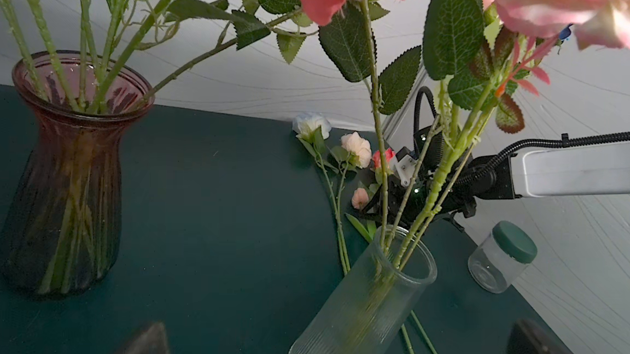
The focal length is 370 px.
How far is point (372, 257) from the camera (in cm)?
35.1
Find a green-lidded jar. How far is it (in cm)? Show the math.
Location: (501, 258)
Endpoints: (479, 285), (524, 231)
Apparent span = sqrt((524 - 479)^2 + (285 - 231)^2) = 70 px
Real span: about 13.1 cm
Distance = focal length * real span / apparent span = 370 * 13.1 / 70 = 69.2 cm
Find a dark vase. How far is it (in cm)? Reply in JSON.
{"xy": [65, 189], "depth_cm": 32.4}
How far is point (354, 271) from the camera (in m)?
0.371
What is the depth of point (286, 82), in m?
0.819
